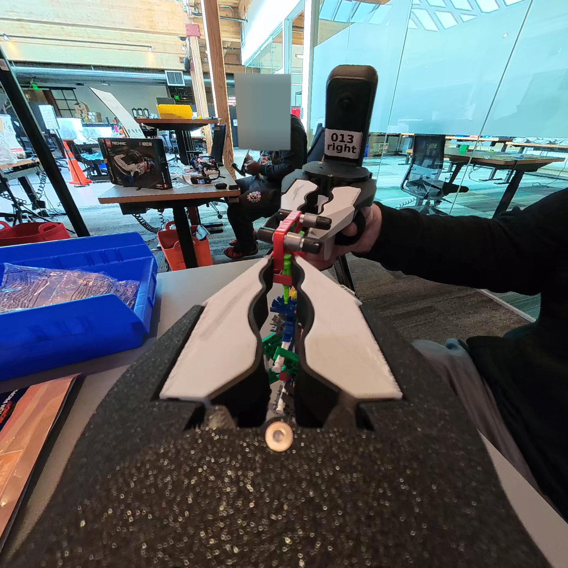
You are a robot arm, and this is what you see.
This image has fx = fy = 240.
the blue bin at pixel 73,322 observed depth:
28.1 centimetres.
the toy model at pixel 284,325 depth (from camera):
17.5 centimetres.
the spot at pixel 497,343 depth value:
38.0 centimetres.
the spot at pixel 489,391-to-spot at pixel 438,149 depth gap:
191.4 centimetres.
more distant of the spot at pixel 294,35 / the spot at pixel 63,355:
The spot at pixel 294,35.
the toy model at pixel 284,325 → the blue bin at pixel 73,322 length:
27.0 centimetres.
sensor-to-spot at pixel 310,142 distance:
371.7 centimetres.
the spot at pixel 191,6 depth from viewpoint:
459.7 centimetres.
